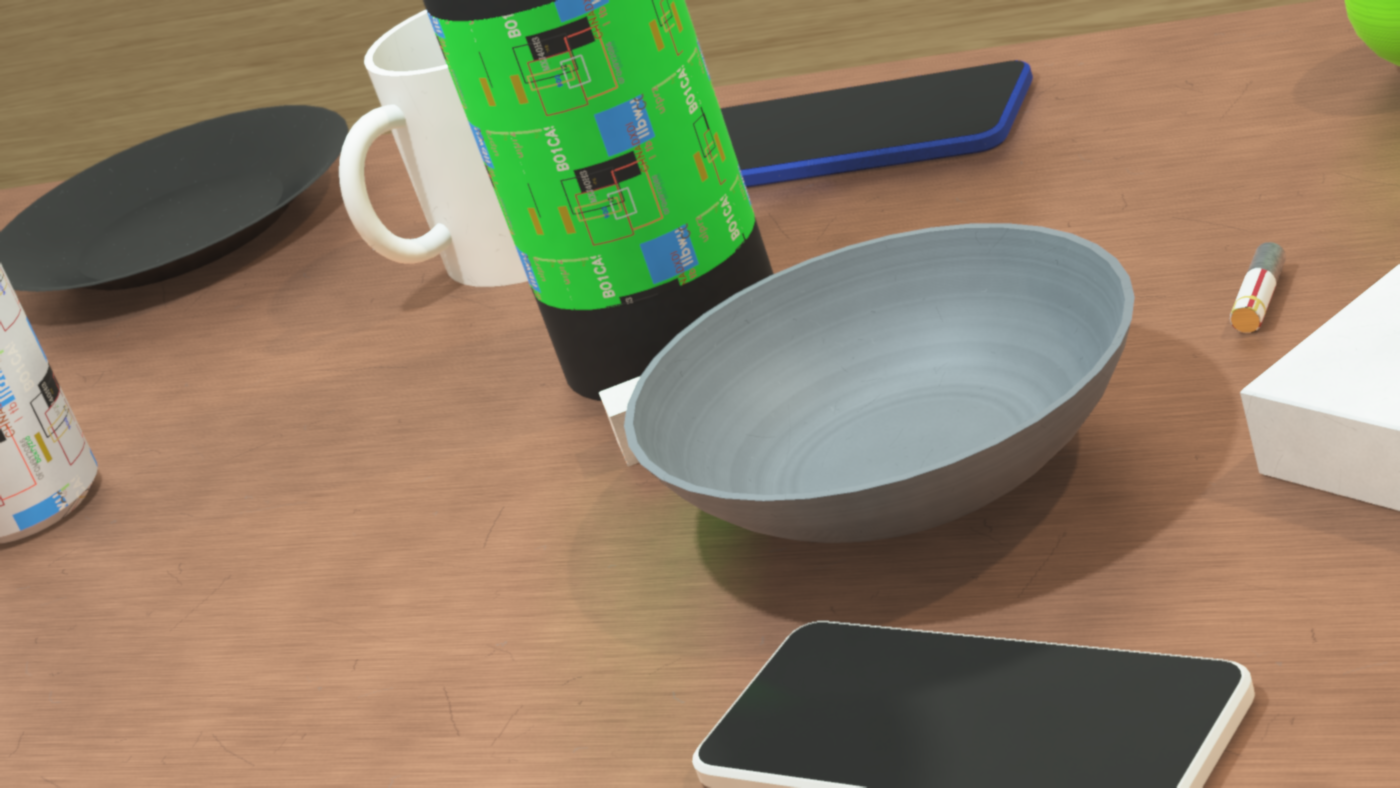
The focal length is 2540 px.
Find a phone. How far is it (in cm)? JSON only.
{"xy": [877, 123], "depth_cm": 107.1}
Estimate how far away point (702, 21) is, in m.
3.948
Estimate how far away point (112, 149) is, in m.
4.297
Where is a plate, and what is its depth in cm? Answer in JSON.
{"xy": [171, 201], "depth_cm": 127.2}
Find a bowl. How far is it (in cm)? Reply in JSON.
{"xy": [885, 381], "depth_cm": 87.3}
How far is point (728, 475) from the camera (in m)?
0.836
